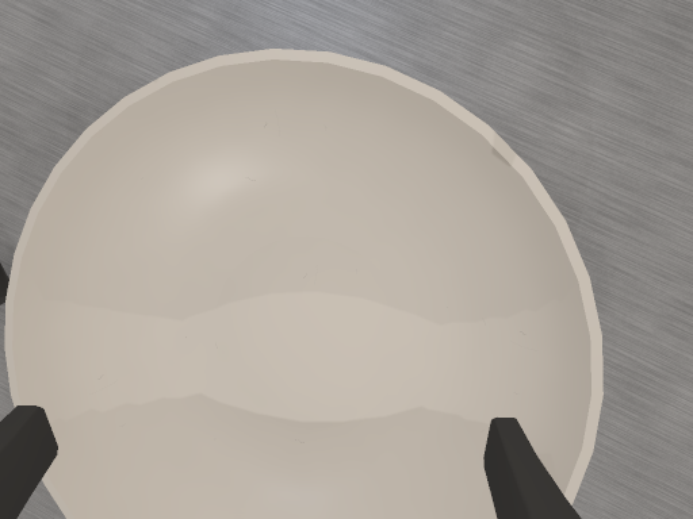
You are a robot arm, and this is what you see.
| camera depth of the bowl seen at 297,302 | 0.188 m |
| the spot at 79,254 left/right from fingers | left 0.081 m |
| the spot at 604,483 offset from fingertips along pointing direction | 0.052 m |
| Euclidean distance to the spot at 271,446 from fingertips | 0.106 m |
